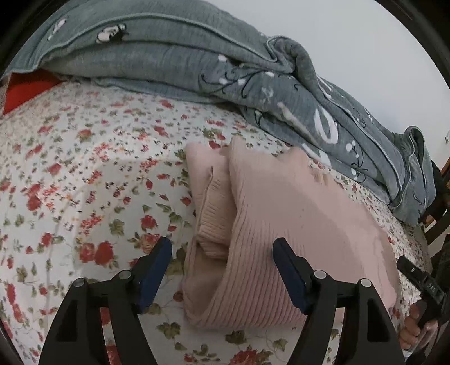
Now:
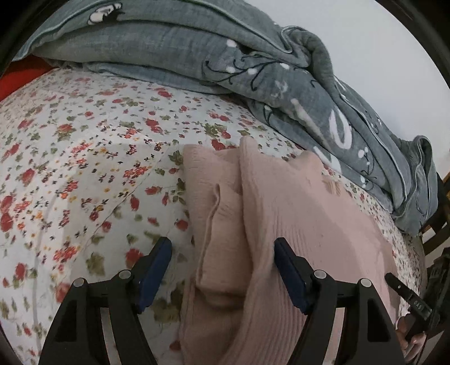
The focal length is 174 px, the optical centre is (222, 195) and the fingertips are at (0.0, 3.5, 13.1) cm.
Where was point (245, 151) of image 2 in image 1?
[234, 147]
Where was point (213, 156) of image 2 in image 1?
[209, 151]
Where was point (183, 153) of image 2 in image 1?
[186, 150]
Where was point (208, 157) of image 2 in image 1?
[205, 152]
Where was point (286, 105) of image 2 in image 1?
[274, 109]
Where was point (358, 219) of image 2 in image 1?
[351, 209]
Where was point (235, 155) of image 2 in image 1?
[227, 150]
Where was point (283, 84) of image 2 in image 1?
[269, 90]
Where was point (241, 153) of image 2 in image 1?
[231, 148]
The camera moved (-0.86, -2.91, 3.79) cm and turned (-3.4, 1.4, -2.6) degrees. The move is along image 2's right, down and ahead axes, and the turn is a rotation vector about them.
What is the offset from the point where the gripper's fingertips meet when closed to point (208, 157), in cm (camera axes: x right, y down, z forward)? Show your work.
Match in image 1: (205, 152)
Lens distortion: too large to triangulate
Depth ≈ 15.0 cm
Right of the camera = (x − centre x) × depth / focal length = (208 − 222) × 15.0 / 174 = -1.2 cm
Down from the camera = (y − centre y) × depth / focal length = (157 − 195) × 15.0 / 174 = -3.3 cm
From the fingertips = (right, down, depth) − fingertips = (-1.2, -3.3, 15.0) − (0.0, 3.5, 13.1) = (-1.2, -6.8, 1.9) cm
Would closing now pinch that exact spot? no
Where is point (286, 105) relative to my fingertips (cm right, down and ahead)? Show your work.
Match in image 1: (274, 109)
Lens distortion: too large to triangulate
Depth ≈ 26.6 cm
Right of the camera ≈ 11.5 cm
Down from the camera ≈ -16.2 cm
From the fingertips = (right, down, depth) − fingertips = (11.5, -16.2, 26.6) − (0.0, 3.5, 13.1) = (11.5, -19.7, 13.5) cm
Would closing now pinch that exact spot? no
